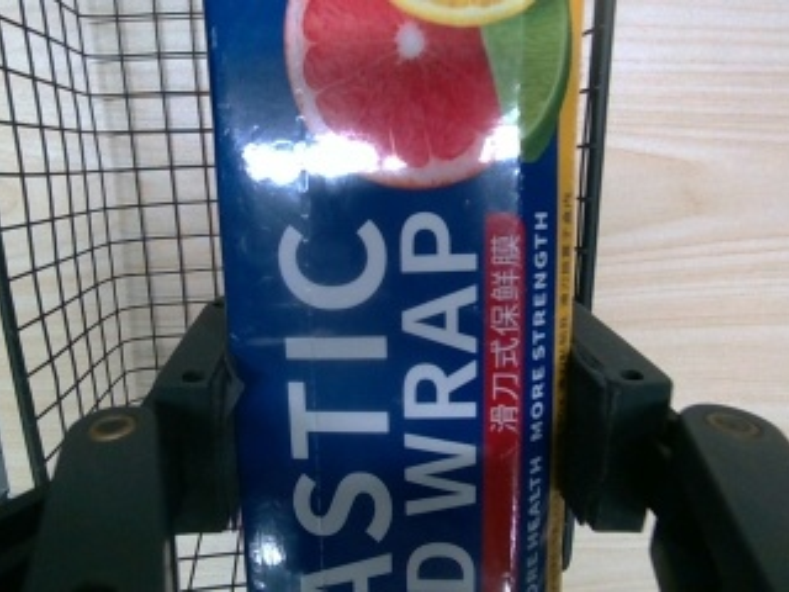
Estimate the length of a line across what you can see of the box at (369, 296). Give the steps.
Physical span ≈ 4.7 cm
Edges: (228, 296), (568, 296)
Apparent span = 568 - 228 = 340 px
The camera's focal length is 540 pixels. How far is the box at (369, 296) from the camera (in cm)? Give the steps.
Depth = focal length · physical span / apparent span = 540 · 4.7 / 340 = 7.5 cm
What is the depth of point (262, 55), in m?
0.07
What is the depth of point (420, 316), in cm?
7.2
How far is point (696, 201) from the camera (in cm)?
21.4
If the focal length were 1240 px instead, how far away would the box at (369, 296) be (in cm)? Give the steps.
Depth = focal length · physical span / apparent span = 1240 · 4.7 / 340 = 17.1 cm
